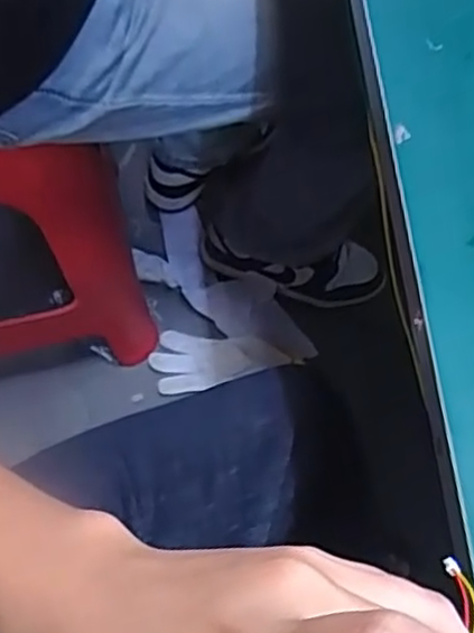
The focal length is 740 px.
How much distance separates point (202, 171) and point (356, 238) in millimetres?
238

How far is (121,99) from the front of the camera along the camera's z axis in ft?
2.023

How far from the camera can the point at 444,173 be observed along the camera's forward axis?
323 millimetres

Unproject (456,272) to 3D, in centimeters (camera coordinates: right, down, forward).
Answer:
(9.0, -1.7, 30.7)

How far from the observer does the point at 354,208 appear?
899mm

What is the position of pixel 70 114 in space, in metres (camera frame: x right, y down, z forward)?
(-0.129, -0.152, 0.624)

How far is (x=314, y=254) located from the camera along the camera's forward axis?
1031 mm

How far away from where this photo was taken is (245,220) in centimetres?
98.1

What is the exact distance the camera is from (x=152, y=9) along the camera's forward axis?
0.588 m

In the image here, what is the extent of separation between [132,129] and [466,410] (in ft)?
1.483

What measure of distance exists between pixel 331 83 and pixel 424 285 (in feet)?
1.238

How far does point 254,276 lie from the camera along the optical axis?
1082mm

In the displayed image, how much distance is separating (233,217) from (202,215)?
0.584ft

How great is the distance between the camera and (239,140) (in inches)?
40.66

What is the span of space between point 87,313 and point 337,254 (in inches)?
13.86

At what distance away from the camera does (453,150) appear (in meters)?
0.327

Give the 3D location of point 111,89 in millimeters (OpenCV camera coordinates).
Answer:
(-94, -167, 608)
